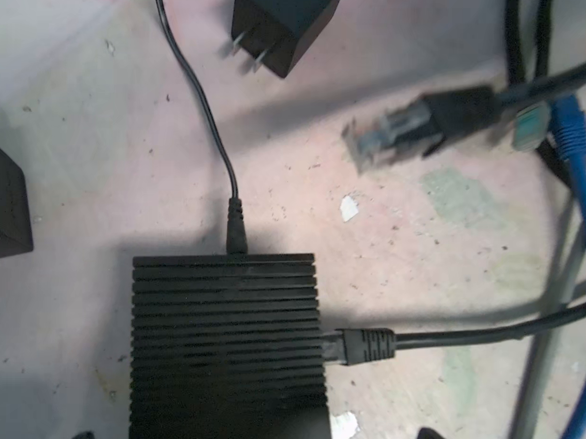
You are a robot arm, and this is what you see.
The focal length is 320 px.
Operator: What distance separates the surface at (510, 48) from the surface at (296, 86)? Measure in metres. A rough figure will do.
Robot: 0.14 metres
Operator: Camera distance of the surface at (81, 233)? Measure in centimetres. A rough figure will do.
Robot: Somewhere near 12 centimetres.
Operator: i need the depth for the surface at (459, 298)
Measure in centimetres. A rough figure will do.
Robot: Its depth is about 17 centimetres.
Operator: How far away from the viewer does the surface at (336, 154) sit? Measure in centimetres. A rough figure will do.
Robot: It's about 17 centimetres away.
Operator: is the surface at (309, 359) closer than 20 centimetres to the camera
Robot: yes
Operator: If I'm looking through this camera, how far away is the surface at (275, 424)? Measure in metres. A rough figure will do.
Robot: Estimated at 0.10 metres.
